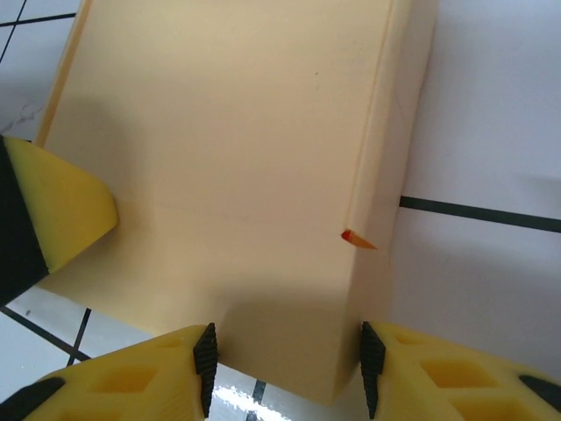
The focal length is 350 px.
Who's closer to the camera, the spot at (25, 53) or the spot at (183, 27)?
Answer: The spot at (183, 27).
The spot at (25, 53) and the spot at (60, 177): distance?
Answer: 24.6 cm.
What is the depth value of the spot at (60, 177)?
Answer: 9.6 cm.
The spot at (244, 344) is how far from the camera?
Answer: 9.5 cm.
